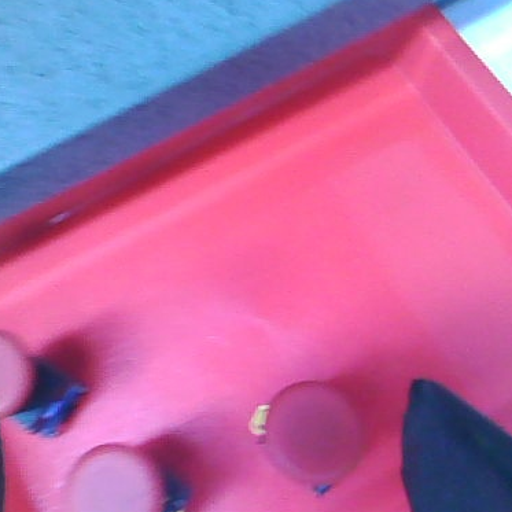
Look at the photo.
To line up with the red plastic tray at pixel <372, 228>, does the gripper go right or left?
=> right
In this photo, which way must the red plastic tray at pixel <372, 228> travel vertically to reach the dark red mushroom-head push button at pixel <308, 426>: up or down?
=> down
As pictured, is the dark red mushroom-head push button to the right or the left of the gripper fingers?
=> right
